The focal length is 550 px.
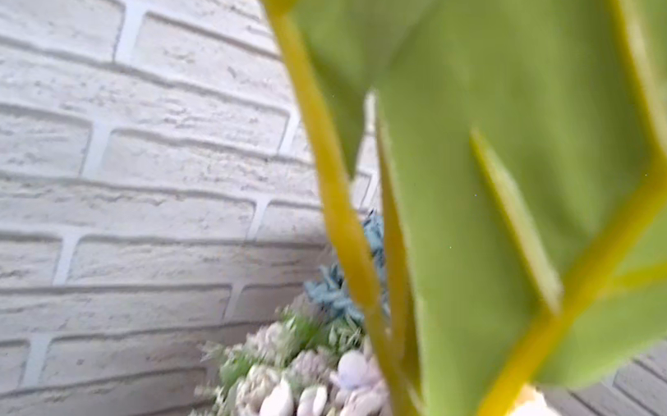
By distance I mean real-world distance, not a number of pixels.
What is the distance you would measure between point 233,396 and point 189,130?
0.231 meters

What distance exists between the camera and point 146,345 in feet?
1.959

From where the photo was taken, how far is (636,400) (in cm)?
69.4

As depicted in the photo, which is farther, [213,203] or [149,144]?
[213,203]

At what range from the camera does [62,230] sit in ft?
1.658

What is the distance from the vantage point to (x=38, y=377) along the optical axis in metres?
0.545

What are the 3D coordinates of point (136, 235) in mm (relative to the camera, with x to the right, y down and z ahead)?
(-172, 22, 542)

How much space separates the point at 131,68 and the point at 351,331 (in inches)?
10.44

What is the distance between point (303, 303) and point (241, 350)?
0.064 m

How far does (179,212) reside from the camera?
0.555 meters

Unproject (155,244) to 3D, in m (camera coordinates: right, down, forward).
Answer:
(-0.160, 0.031, 0.556)

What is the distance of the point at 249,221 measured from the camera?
0.605m

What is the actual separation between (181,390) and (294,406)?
29.3cm

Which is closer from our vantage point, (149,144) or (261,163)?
(149,144)

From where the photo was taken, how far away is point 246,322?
659mm

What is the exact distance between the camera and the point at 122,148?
1.645 ft

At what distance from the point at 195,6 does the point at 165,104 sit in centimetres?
8.2

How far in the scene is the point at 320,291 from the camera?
47.1 cm

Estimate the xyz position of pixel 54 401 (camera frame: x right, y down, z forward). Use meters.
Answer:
(-0.246, 0.164, 0.563)

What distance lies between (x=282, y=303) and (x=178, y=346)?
0.120 metres
